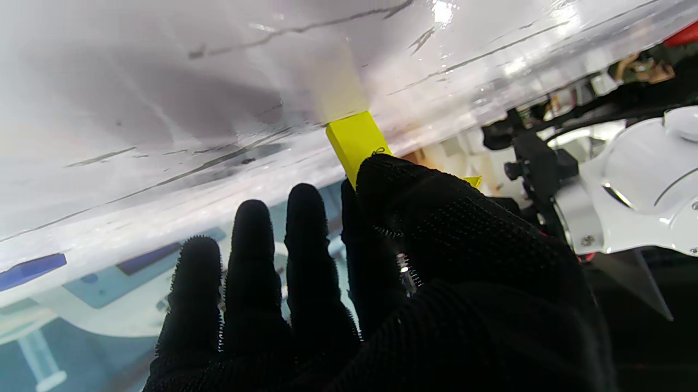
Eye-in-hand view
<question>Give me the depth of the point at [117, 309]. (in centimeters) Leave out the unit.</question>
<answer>57.7</answer>
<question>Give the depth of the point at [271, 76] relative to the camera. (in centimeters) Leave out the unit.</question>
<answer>6.0</answer>
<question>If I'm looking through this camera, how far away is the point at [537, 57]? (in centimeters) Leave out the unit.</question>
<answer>16.4</answer>
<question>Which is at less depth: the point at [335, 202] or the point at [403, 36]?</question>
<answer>point at [403, 36]</answer>
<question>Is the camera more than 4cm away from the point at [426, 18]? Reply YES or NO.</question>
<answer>YES</answer>
